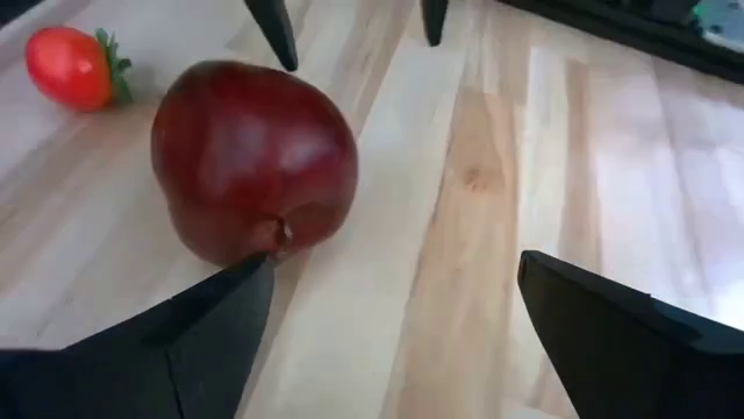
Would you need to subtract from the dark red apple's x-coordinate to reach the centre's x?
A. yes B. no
B.
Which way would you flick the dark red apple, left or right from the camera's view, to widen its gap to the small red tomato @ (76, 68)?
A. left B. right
B.
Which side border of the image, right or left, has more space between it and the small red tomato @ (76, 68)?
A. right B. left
A.
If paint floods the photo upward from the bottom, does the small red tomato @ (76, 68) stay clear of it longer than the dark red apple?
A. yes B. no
A.
